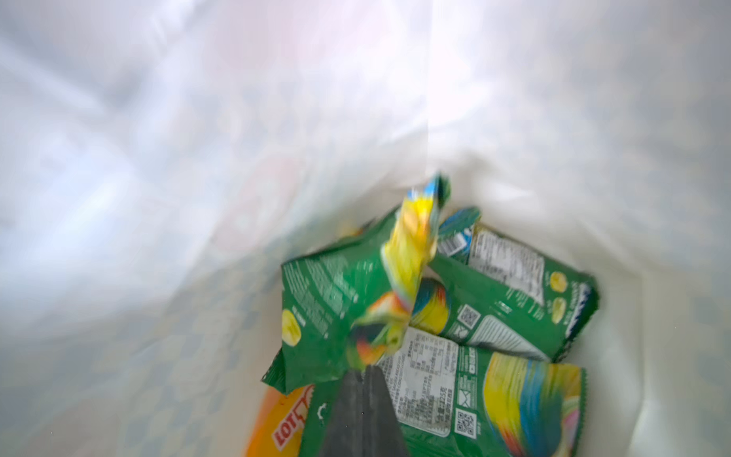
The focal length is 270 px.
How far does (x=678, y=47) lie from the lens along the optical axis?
0.076 m

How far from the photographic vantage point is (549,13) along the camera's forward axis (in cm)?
9.1

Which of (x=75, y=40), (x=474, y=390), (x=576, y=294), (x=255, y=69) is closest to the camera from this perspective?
(x=75, y=40)

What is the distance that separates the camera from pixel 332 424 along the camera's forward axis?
0.216 ft

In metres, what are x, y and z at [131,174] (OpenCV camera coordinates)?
(-0.057, -0.012, 0.064)

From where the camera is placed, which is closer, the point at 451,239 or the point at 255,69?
the point at 255,69

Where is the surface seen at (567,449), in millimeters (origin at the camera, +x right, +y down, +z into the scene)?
(118, 120, 156)

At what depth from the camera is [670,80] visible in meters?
0.083

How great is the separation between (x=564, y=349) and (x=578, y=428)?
46 mm

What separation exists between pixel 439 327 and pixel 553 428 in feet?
0.264

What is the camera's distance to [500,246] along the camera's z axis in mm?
215

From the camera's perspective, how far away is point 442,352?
7.09 inches

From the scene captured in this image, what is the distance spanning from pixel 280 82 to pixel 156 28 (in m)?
0.032

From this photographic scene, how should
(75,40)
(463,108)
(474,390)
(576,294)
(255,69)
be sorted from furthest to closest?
1. (576,294)
2. (474,390)
3. (463,108)
4. (255,69)
5. (75,40)

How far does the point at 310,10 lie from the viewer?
7.2 cm

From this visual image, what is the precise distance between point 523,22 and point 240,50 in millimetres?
98

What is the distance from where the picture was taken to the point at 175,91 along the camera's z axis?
0.199 feet

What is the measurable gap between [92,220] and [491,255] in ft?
0.737

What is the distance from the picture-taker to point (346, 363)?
13.9 centimetres

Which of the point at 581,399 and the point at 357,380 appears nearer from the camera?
the point at 357,380

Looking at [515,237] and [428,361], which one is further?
[515,237]

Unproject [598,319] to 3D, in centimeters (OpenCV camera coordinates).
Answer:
(16.3, 5.9, 18.7)

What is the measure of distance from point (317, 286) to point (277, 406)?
10.6cm
